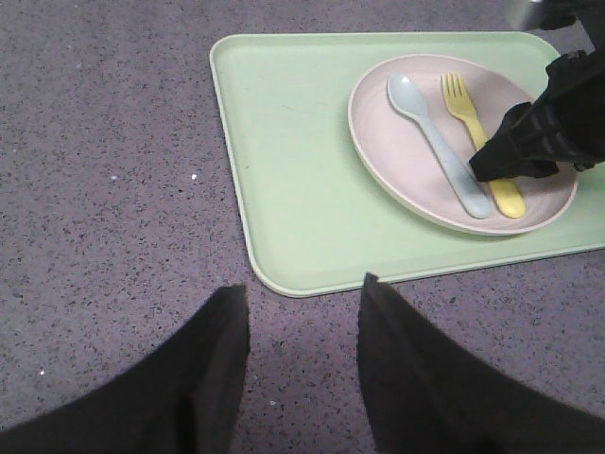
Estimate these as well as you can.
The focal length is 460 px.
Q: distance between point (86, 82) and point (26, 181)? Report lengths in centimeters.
Roughly 10.7 centimeters in a straight line.
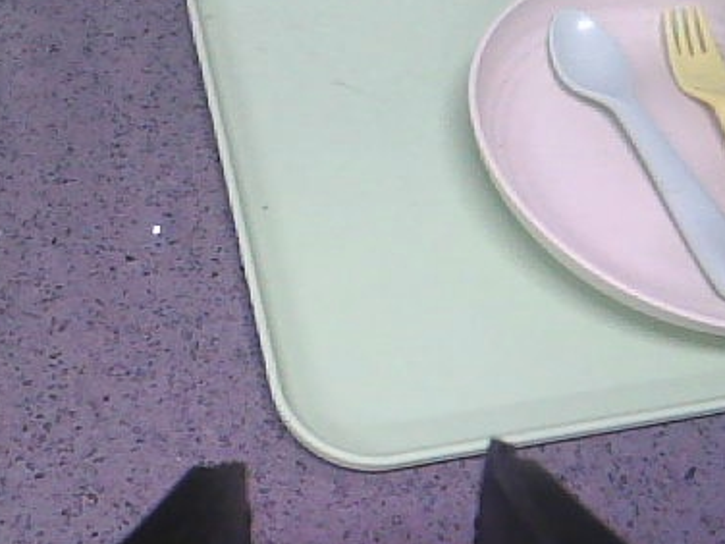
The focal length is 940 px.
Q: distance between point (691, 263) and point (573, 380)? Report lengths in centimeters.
Roughly 7.5 centimeters in a straight line.
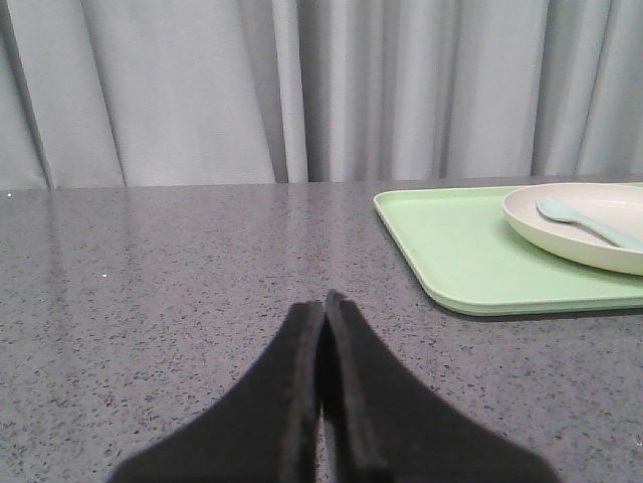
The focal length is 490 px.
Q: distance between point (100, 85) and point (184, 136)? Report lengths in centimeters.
Roughly 11.5 centimeters in a straight line.
